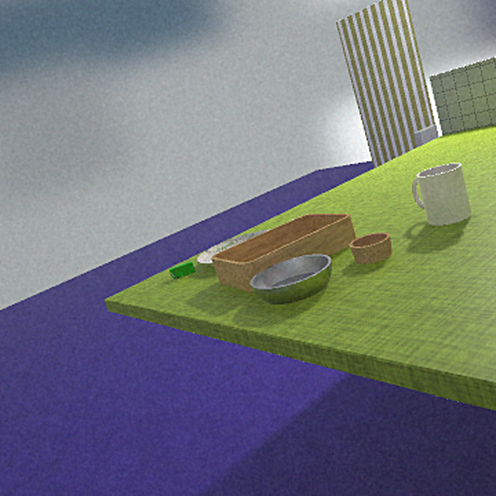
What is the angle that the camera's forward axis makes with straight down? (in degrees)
77
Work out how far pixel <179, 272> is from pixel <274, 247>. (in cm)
21.9
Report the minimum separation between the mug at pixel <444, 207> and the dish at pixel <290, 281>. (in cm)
22.0
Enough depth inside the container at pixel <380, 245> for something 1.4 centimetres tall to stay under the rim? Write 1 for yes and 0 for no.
1
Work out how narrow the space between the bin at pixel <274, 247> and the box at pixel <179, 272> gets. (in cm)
13.5
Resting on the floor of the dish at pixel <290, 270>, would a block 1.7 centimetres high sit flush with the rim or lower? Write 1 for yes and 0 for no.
1
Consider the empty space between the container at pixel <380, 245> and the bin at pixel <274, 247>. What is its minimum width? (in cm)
6.8
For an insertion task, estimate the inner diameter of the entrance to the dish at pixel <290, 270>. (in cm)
12.3
